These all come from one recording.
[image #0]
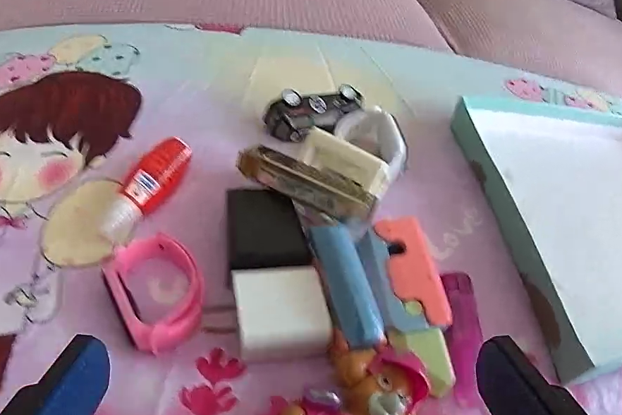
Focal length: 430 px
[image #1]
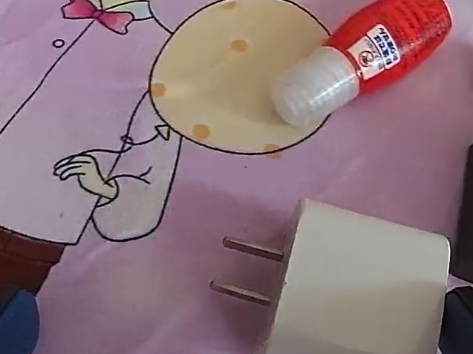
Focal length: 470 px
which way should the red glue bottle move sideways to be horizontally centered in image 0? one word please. Right
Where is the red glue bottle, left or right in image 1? Right
